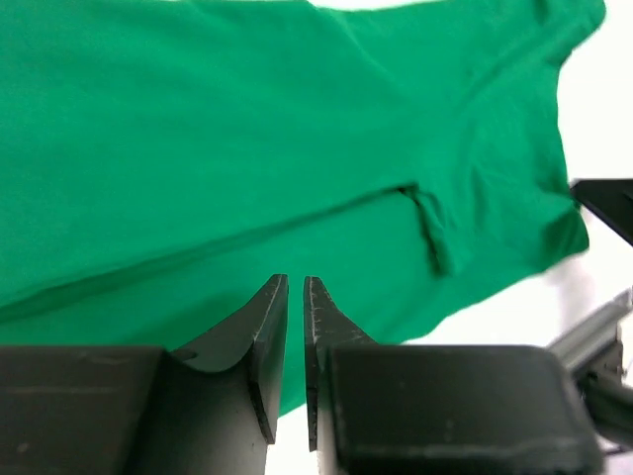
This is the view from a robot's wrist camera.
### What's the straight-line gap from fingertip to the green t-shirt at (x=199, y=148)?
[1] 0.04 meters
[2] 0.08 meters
[2]

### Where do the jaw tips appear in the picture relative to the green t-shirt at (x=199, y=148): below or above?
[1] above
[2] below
[2]

